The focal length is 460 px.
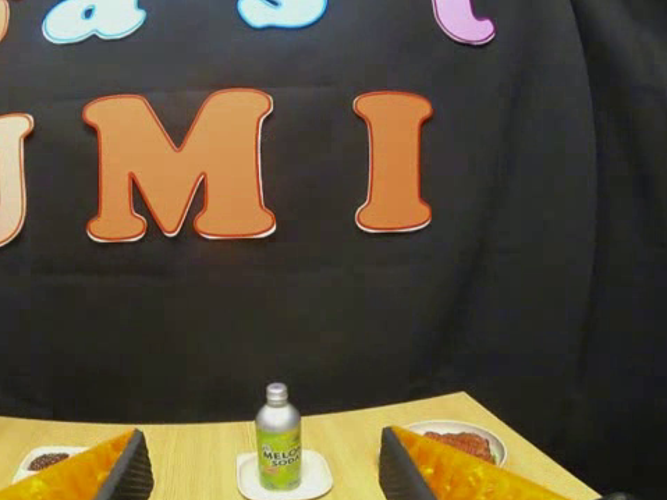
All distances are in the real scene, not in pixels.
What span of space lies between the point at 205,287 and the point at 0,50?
70.9 cm

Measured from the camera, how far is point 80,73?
70.0cm

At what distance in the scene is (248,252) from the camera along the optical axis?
808 mm

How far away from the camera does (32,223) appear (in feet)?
2.364

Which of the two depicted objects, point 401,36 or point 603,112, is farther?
point 603,112

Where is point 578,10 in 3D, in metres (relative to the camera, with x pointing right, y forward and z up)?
(0.641, 0.861, 0.667)

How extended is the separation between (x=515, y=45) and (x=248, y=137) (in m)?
0.647

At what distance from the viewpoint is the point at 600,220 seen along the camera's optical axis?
0.934m

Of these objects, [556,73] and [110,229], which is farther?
[556,73]

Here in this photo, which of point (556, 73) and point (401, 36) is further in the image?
point (556, 73)

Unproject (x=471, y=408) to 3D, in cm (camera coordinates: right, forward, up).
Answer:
(27.0, 79.2, -34.0)

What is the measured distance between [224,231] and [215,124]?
0.728ft

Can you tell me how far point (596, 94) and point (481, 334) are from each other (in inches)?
27.39

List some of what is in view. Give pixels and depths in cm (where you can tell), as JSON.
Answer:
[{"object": "small dish", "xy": [45, 458]}, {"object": "green-labelled bottle", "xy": [277, 440], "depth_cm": 52.1}]

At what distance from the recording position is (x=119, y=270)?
2.513 ft

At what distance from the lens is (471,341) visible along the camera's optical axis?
3.095 feet

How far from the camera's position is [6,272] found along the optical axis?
0.721 m

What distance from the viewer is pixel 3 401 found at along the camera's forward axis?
2.464 feet
